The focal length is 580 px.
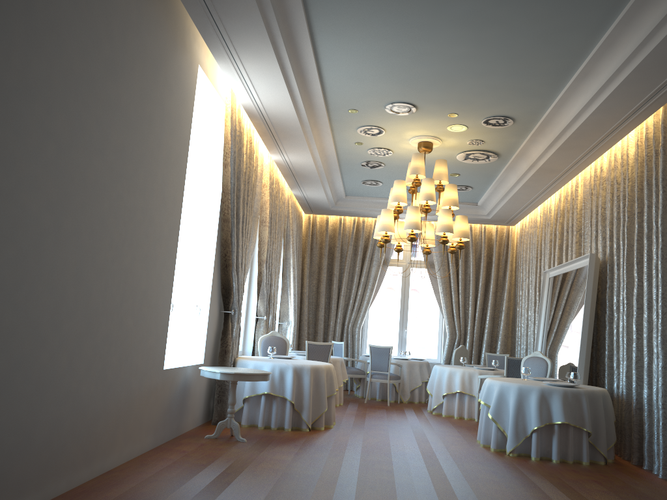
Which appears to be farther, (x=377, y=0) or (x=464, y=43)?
(x=464, y=43)

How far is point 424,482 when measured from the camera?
5.18 m

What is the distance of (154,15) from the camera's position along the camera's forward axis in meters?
5.09

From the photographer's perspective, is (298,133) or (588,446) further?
(298,133)

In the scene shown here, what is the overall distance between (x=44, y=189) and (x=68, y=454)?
1903 mm

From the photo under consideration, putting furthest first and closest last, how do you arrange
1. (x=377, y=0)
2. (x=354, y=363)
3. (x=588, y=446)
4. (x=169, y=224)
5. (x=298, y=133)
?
(x=354, y=363)
(x=298, y=133)
(x=588, y=446)
(x=169, y=224)
(x=377, y=0)

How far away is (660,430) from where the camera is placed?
6189 millimetres

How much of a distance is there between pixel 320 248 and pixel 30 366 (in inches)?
415

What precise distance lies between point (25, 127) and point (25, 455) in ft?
6.59

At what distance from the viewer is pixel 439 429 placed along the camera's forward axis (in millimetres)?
8391

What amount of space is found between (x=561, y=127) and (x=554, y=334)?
136 inches

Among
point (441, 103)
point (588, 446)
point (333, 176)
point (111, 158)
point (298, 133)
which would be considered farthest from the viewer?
point (333, 176)

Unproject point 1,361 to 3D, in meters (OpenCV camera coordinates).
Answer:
(-1.90, 0.64, 3.30)

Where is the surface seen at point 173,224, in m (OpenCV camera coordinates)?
(-1.63, -0.25, 5.87)

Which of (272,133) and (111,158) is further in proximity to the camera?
(272,133)

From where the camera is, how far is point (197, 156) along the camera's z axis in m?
7.61

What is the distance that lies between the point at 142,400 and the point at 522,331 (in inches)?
361

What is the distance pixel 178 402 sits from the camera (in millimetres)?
6373

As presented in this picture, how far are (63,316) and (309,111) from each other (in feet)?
15.9

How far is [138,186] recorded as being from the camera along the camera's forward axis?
498cm

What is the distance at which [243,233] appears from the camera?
316 inches

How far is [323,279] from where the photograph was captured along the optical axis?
44.6ft

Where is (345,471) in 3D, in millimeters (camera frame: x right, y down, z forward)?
(112, 2058, 5376)
